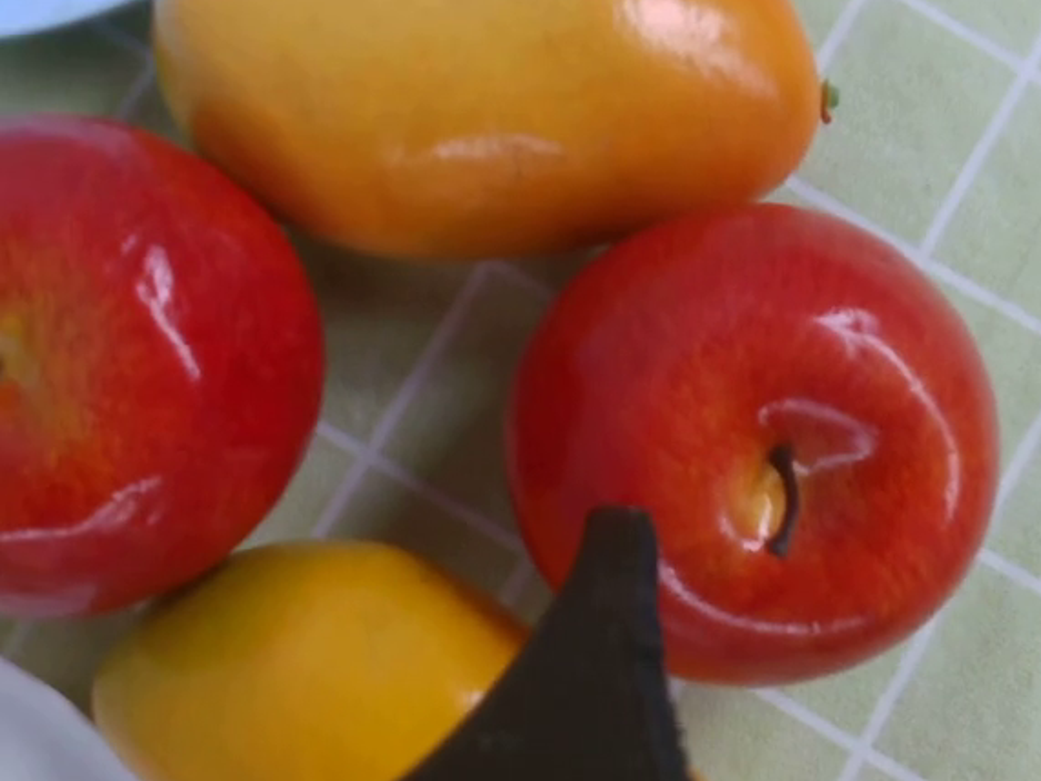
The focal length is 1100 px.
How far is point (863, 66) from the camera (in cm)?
23.2
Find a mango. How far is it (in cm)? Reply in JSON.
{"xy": [431, 81], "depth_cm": 17.1}
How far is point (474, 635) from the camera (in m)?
0.180
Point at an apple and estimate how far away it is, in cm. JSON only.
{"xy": [752, 376], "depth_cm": 16.4}
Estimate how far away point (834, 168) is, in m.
0.232
